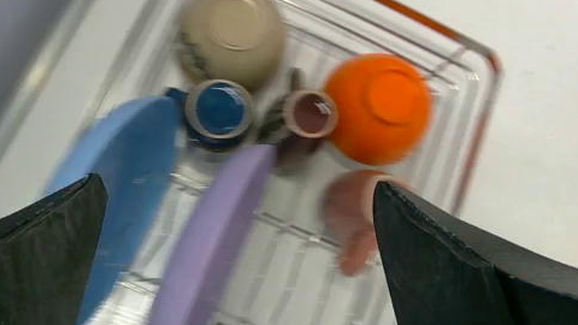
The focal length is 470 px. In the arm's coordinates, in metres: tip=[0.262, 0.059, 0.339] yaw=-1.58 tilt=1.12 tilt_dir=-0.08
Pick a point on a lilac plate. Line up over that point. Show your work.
Lilac plate: at (207, 248)
Where the gripper would land: (214, 212)
Gap right in the image ≈ -0.003 m
Gap up in the image ≈ -0.020 m
Image right, in the arm's axes = (cos(yaw), sin(yaw)) = (cos(-1.58), sin(-1.58)) = (-0.009, -1.000)
Image up, in the arm's axes = (-sin(yaw), cos(yaw)) = (1.000, -0.009)
Move = gap right · image right + gap up · image up = -0.003 · (-0.009, -1.000) + (-0.020) · (1.000, -0.009) = (-0.020, 0.003) m
Target = tip + move = (0.262, 0.059) + (-0.020, 0.003) = (0.242, 0.062) m
Length of the move = √((-0.020)² + 0.003²) = 0.02022 m
Lined up before moving (within 0.02 m)? 0.02022 ≥ 0.02, so no
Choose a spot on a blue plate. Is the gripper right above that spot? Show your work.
Blue plate: at (128, 147)
Where the gripper would land: (214, 212)
Gap right in the image ≈ -0.058 m
Gap up in the image ≈ 0.046 m
Image right, in the arm's axes = (cos(yaw), sin(yaw)) = (cos(-1.58), sin(-1.58)) = (-0.009, -1.000)
Image up, in the arm's axes = (-sin(yaw), cos(yaw)) = (1.000, -0.009)
Move = gap right · image right + gap up · image up = -0.058 · (-0.009, -1.000) + 0.046 · (1.000, -0.009) = (0.047, 0.058) m
Target = tip + move = (0.262, 0.059) + (0.047, 0.058) = (0.309, 0.117) m
Length of the move = √(0.047² + 0.058²) = 0.075 m
Lined up (within 0.02 m)? 0.075 ≥ 0.02, so no
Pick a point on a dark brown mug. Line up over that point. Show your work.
Dark brown mug: at (301, 117)
Where the gripper would land: (214, 212)
Gap right in the image ≈ 0.074 m
Gap up in the image ≈ 0.085 m
Image right, in the arm's axes = (cos(yaw), sin(yaw)) = (cos(-1.58), sin(-1.58)) = (-0.009, -1.000)
Image up, in the arm's axes = (-sin(yaw), cos(yaw)) = (1.000, -0.009)
Move = gap right · image right + gap up · image up = 0.074 · (-0.009, -1.000) + 0.085 · (1.000, -0.009) = (0.084, -0.075) m
Target = tip + move = (0.262, 0.059) + (0.084, -0.075) = (0.346, -0.016) m
Length of the move = √(0.084² + (-0.075)²) = 0.113 m
Lined up before moving (within 0.02 m)? 0.113 ≥ 0.02, so no
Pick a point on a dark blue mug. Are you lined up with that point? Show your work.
Dark blue mug: at (218, 110)
Where the gripper would land: (214, 212)
Gap right in the image ≈ 0.006 m
Gap up in the image ≈ 0.089 m
Image right, in the arm's axes = (cos(yaw), sin(yaw)) = (cos(-1.58), sin(-1.58)) = (-0.009, -1.000)
Image up, in the arm's axes = (-sin(yaw), cos(yaw)) = (1.000, -0.009)
Move = gap right · image right + gap up · image up = 0.006 · (-0.009, -1.000) + 0.089 · (1.000, -0.009) = (0.089, -0.007) m
Target = tip + move = (0.262, 0.059) + (0.089, -0.007) = (0.351, 0.052) m
Length of the move = √(0.089² + (-0.007)²) = 0.089 m
Lined up (within 0.02 m)? 0.089 ≥ 0.02, so no
